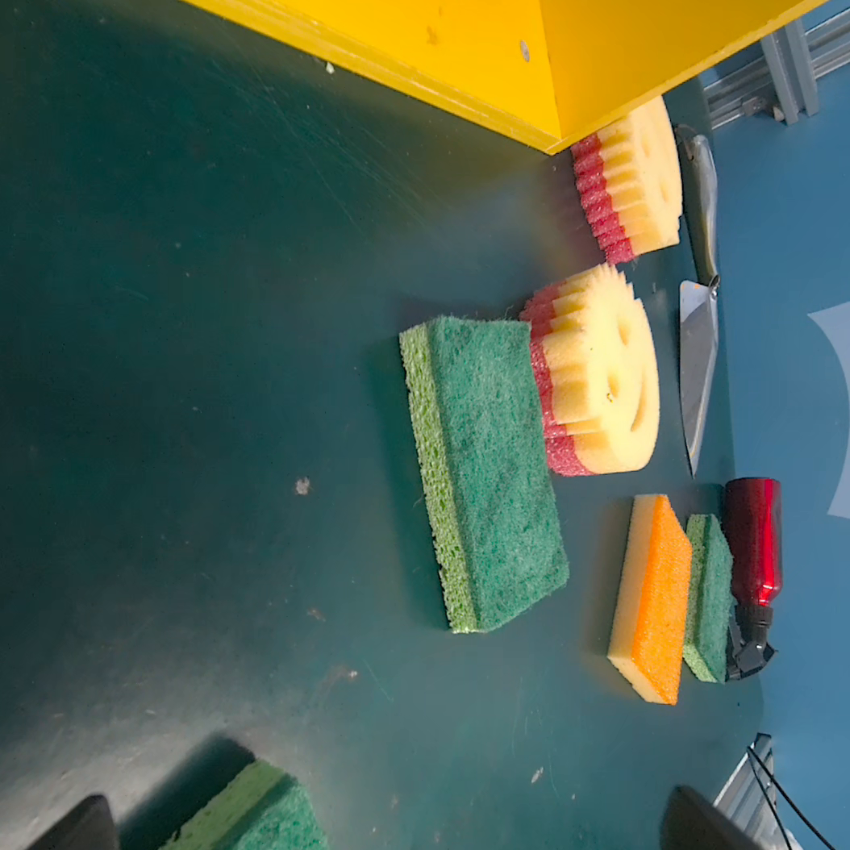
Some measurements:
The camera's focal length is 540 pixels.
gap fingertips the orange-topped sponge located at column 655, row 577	31.1 cm.
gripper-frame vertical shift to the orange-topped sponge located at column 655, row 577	Down: 10.8 cm.
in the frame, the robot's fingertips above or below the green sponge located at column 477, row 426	Below.
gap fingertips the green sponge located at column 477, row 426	14.9 cm.
